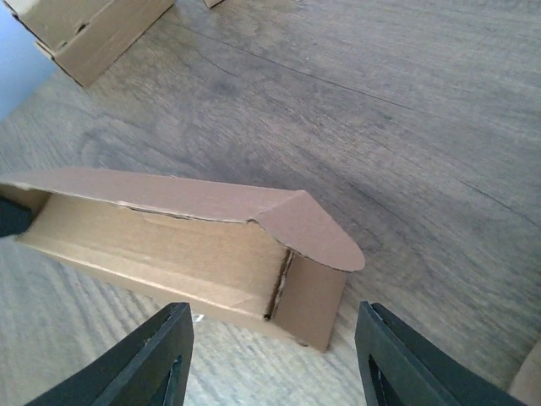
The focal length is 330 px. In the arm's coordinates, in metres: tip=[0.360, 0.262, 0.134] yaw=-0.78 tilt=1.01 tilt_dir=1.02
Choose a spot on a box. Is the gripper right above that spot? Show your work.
Box: pixel (258, 258)
Going straight down, the gripper lands at: (342, 360)
Error right in the picture ≈ -0.017 m
Error up in the picture ≈ 0.031 m
Picture right, in the arm's axes = (cos(yaw), sin(yaw)) = (cos(-0.78), sin(-0.78)) = (0.711, -0.703)
Picture up, in the arm's axes = (-sin(yaw), cos(yaw)) = (0.703, 0.711)
Move = error right * picture right + error up * picture up = -0.017 * (0.711, -0.703) + 0.031 * (0.703, 0.711) = (0.010, 0.034) m
Target = tip + move = (0.360, 0.262) + (0.010, 0.034) = (0.370, 0.296) m
Distance to move = sqrt(0.010^2 + 0.034^2) = 0.035 m
Lined up (within 0.02 m)? 0.035 >= 0.02, so no
